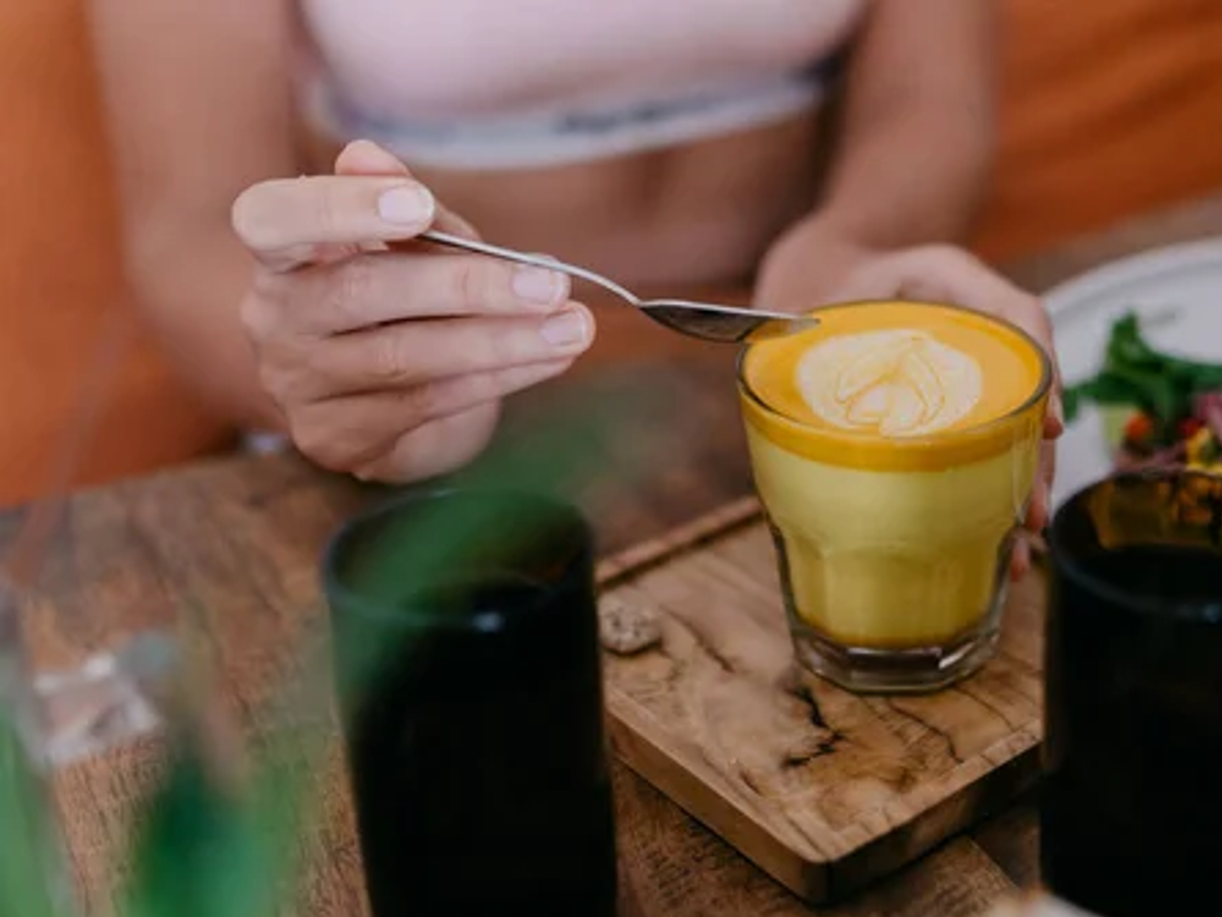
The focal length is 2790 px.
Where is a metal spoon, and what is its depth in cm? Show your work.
Position in the image: (657, 308)
Edges: (421, 234), (808, 328)
Apparent size = sqrt((808 - 421)^2 + (328 - 234)^2) = 398 px
Real size: about 11.8 cm
Depth = focal length * real size / apparent size = 2790 * 11.8 / 398 = 82.7 cm
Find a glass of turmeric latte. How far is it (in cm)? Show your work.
Position in the image: (893, 484)
Edges: (888, 690), (899, 303)
Apparent size = sqrt((899 - 888)^2 + (690 - 303)^2) = 387 px
Real size: about 10.9 cm
Depth = focal length * real size / apparent size = 2790 * 10.9 / 387 = 78.6 cm
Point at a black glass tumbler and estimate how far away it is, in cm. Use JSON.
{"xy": [479, 737], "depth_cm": 66.9}
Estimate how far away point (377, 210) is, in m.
0.779
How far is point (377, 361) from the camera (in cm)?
85.0
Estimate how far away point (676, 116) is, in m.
1.145
